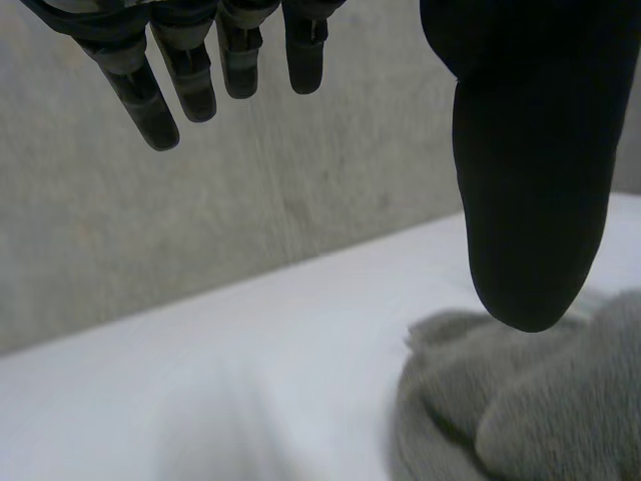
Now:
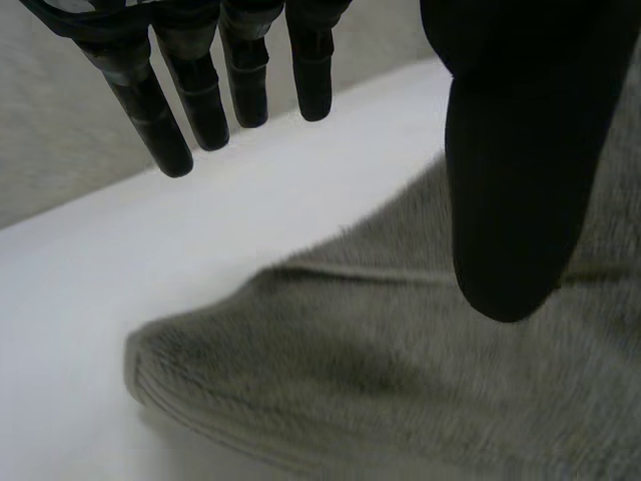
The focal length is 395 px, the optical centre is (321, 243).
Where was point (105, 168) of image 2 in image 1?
[249, 250]
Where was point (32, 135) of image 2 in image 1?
[205, 220]
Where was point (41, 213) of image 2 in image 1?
[197, 281]
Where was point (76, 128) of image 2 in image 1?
[236, 217]
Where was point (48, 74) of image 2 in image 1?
[226, 177]
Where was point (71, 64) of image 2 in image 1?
[244, 170]
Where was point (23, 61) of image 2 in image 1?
[212, 167]
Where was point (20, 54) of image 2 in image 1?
[212, 162]
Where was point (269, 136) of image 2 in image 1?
[389, 241]
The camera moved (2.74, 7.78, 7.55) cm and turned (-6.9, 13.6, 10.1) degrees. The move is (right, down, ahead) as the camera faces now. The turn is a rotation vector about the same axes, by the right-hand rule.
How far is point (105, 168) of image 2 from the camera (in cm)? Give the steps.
Match in image 1: (249, 250)
Lens distortion: small
Corrected for the turn = (249, 250) rotated by (6.9, -13.6, -10.1) degrees = (144, 223)
Parallax in y = 223 - 168 = 55 px
Pixels from centre = 223 - 243 = -20 px
Depth = (focal length * move down - pixels from centre * move ahead) / parallax = (395 * 7.78 - (-20) * 7.55) / 55 = (3073.1 - (-151)) / 55 = 3224.1 / 55 = 58.6 cm
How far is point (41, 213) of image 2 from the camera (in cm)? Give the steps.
Match in image 1: (197, 281)
Lens distortion: small
Corrected for the turn = (197, 281) rotated by (6.9, -13.6, -10.1) degrees = (91, 267)
Parallax in y = 267 - 213 = 54 px
Pixels from centre = 267 - 243 = 24 px
Depth = (focal length * move down - pixels from centre * move ahead) / parallax = (395 * 7.78 - 24 * 7.55) / 54 = (3073.1 - 181.2) / 54 = 2891.9 / 54 = 53.6 cm
